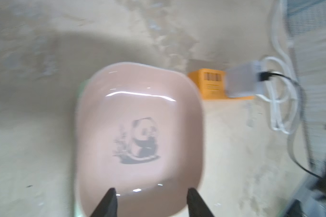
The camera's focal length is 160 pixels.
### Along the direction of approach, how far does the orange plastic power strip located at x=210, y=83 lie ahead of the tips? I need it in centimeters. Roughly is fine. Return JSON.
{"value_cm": 19}

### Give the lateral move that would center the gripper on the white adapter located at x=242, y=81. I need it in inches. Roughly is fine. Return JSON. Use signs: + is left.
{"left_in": -6}

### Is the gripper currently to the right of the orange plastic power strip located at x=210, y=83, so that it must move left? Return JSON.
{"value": false}

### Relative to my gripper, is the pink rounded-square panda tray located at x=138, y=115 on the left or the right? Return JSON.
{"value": "left"}

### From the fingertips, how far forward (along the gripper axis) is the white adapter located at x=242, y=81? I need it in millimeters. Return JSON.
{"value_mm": 193}

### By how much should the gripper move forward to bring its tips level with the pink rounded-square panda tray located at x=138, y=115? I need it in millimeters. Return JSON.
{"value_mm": 119}

